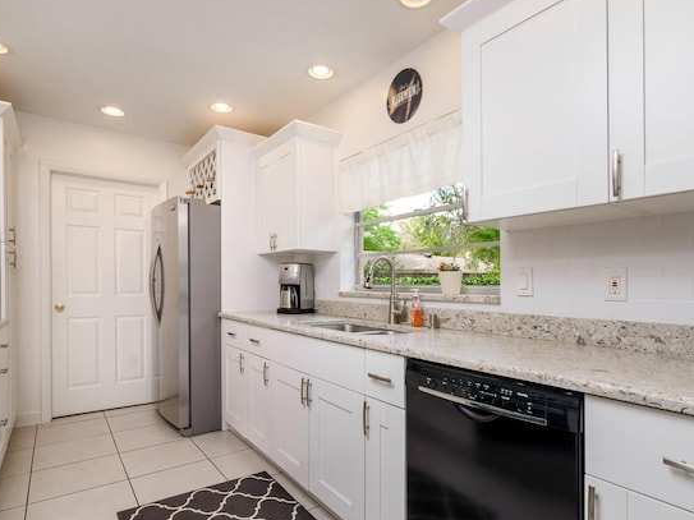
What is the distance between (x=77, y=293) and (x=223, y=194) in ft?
5.30

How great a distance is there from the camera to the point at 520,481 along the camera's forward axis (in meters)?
1.07

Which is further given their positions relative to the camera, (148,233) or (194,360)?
(148,233)

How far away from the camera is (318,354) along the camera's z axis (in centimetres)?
196

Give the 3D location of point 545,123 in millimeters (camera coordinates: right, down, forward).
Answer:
(678, -466, 1349)

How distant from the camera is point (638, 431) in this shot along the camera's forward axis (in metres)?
0.86

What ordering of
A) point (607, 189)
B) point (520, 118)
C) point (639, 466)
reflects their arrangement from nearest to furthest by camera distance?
point (639, 466) → point (607, 189) → point (520, 118)

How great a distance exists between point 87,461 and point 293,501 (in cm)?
146

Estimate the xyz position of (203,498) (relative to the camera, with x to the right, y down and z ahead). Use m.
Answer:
(-0.73, 1.23, 2.12)

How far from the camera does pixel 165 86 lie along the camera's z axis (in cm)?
289

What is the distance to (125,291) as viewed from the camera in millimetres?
3828

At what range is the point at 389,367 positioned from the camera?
153 cm

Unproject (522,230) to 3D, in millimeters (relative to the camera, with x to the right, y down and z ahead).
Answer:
(785, -131, 1768)

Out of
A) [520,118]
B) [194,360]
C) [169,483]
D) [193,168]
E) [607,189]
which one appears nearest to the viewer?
[607,189]

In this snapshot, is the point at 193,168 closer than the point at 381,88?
No

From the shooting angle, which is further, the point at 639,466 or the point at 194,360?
the point at 194,360

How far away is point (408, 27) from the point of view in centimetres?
218

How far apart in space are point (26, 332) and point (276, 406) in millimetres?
2364

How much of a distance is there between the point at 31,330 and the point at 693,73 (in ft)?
14.0

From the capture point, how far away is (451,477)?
1273mm

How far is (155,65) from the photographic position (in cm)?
263

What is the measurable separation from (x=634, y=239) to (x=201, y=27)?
7.56 ft

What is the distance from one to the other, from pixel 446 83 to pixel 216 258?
2.06 metres
